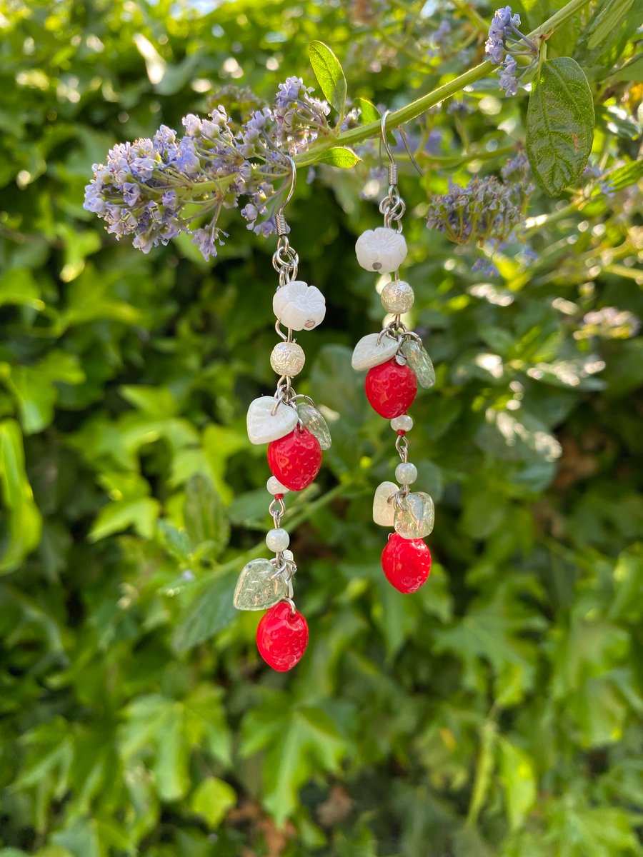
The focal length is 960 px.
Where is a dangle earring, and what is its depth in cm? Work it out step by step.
Location: (286, 455)
Edges: (273, 665), (294, 164)
Size in the image = √((294 − 273)² + (665 − 164)²) = 501 px
Real size ≈ 9.7 cm
Depth = focal length × real size / size in the image = 960 × 9.7 / 501 = 18.6 cm
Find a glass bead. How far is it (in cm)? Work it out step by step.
Location: (295, 458)
Edges: (288, 488), (303, 427)
Size in the image = √((303 − 288)² + (488 − 427)²) = 63 px
Real size ≈ 1.2 cm
Depth = focal length × real size / size in the image = 960 × 1.2 / 63 = 18.3 cm
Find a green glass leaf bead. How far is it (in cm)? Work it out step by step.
Location: (258, 586)
Edges: (235, 605), (275, 570)
Size in the image = √((275 − 235)² + (605 − 570)²) = 53 px
Real size ≈ 1.1 cm
Depth = focal length × real size / size in the image = 960 × 1.1 / 53 = 19.9 cm
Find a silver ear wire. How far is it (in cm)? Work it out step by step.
Location: (284, 203)
Edges: (279, 237), (292, 159)
Size in the image = √((292 − 279)² + (237 − 159)²) = 79 px
Real size ≈ 1.5 cm
Depth = focal length × real size / size in the image = 960 × 1.5 / 79 = 18.2 cm
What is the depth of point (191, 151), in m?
0.17
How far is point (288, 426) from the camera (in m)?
0.18
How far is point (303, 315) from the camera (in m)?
0.18
